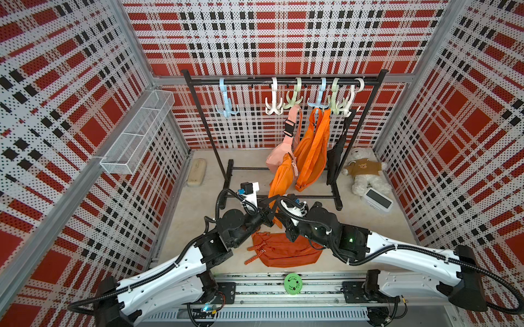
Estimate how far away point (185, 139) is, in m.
1.216
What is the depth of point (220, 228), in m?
0.492
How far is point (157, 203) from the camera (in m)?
0.964
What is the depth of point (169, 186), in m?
1.082
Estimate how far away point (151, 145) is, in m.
0.935
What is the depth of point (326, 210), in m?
0.509
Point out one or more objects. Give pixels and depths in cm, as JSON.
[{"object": "beige glasses case", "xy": [197, 170], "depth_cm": 108.9}]
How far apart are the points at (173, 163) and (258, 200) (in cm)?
75.3
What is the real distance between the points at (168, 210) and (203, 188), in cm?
20.0
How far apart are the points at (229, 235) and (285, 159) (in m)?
0.314
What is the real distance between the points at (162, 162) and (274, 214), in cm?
71.3
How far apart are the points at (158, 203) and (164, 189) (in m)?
0.088
